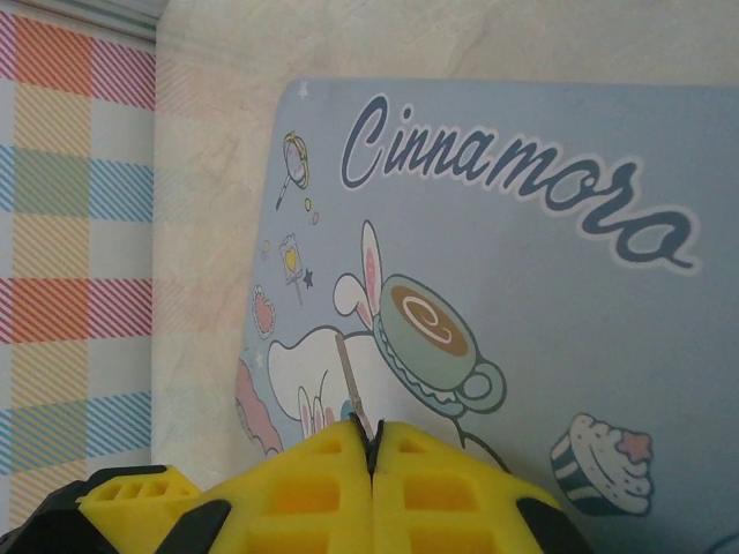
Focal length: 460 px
Prompt: What's the as-the-crow-flies distance from the spot at 445,53 to the spot at 617,68? (Unit: cm) Number only.
Response: 7.8

Prompt: Distance of the spot at 612,155 from the lens? (Unit: cm) Number only.
Response: 6.8

Prompt: I want to know how far the spot at 617,68 is from the camera. (Unit: cm) Number only.
Response: 13.6

Prompt: The spot at 559,218 vs the spot at 410,356: is the first one farther from the camera?
Response: no

